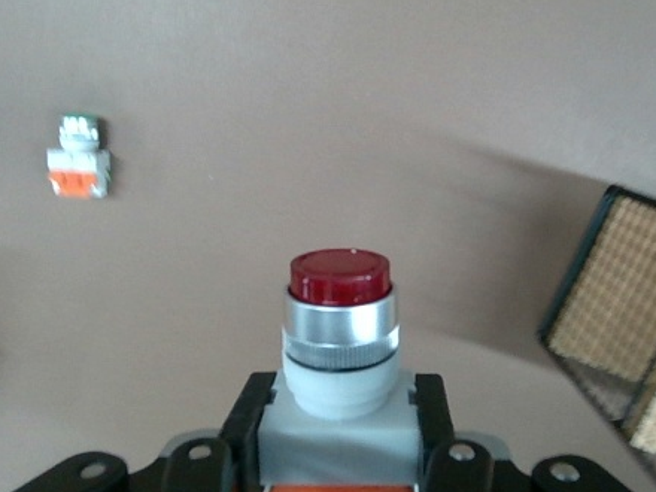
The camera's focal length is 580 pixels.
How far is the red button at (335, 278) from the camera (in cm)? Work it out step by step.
True size ~ 2.3 cm
Edges: (291, 278), (389, 278)
Apparent size = 389 - 291 = 98 px
Depth = focal length * true size / apparent size = 580 * 2.3 / 98 = 13.6 cm
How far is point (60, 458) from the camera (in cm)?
52.8
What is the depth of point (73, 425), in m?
0.522
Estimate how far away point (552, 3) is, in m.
0.476
